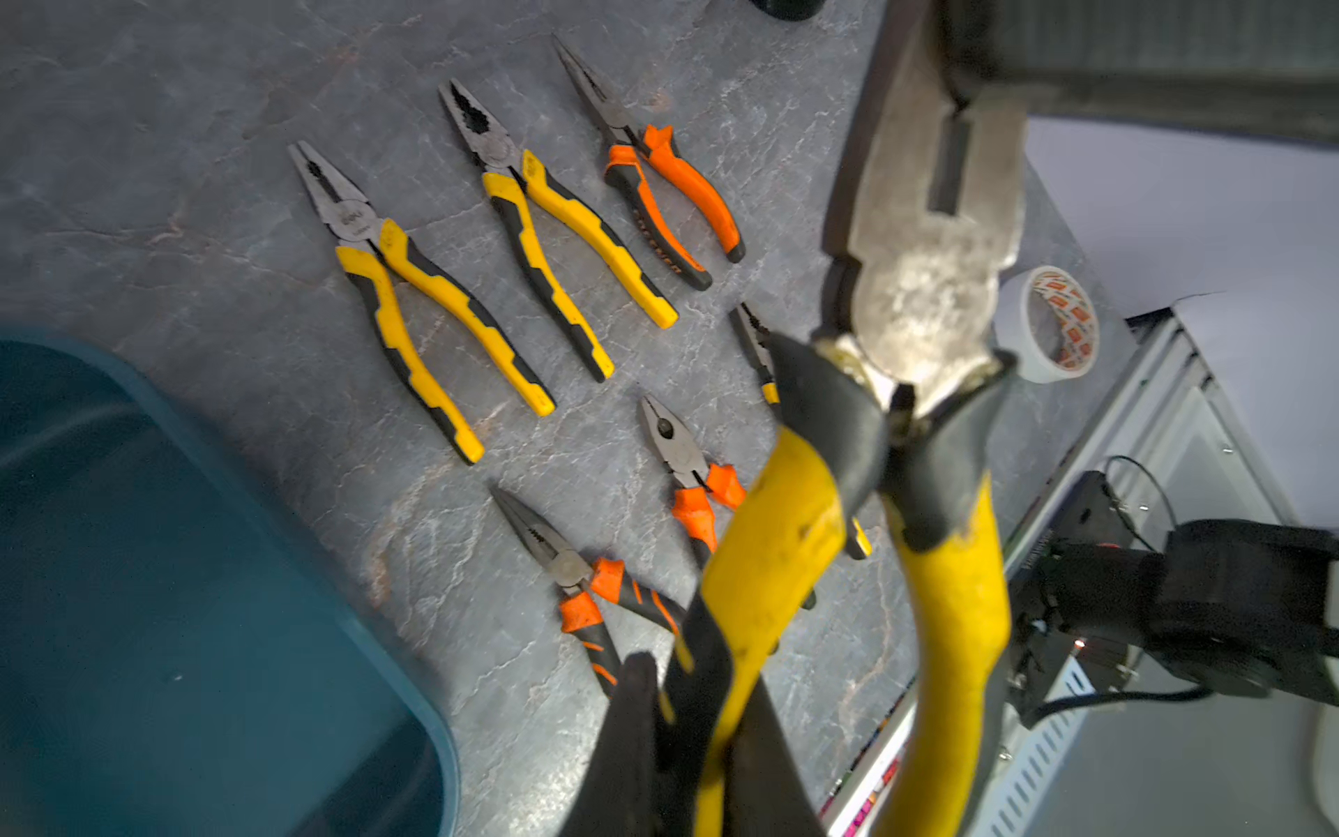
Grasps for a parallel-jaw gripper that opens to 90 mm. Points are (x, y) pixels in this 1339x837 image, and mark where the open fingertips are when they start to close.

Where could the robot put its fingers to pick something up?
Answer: [[593, 198], [690, 156]]

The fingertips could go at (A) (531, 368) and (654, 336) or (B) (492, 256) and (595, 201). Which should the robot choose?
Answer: B

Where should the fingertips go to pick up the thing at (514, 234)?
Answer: [[490, 257], [589, 194]]

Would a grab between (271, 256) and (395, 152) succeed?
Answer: No

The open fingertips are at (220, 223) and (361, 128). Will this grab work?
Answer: No

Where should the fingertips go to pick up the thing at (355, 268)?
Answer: [[349, 339], [469, 268]]

